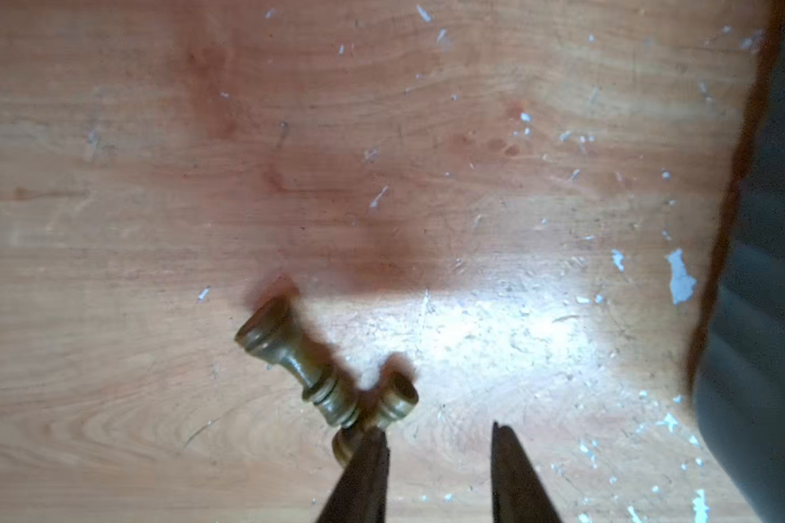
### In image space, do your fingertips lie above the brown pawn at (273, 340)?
No.

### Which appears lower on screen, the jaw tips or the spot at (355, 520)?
The spot at (355, 520).

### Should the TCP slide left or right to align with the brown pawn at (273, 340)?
Left.

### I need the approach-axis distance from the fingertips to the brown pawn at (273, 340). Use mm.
28 mm.

